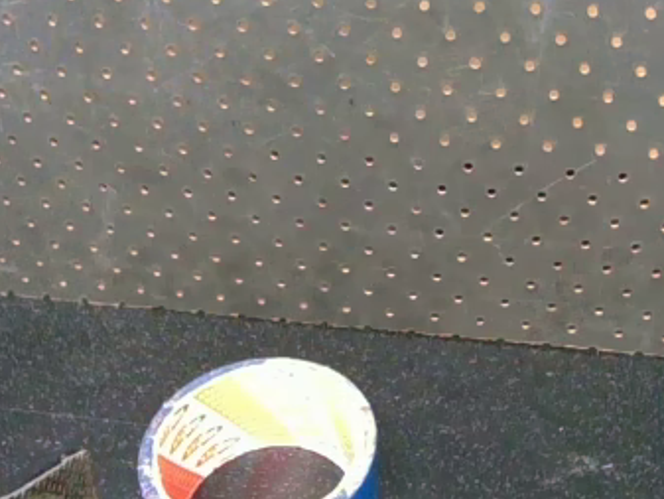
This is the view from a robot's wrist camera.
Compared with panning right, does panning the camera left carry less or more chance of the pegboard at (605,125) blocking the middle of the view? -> less
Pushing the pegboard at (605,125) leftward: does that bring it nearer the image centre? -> yes
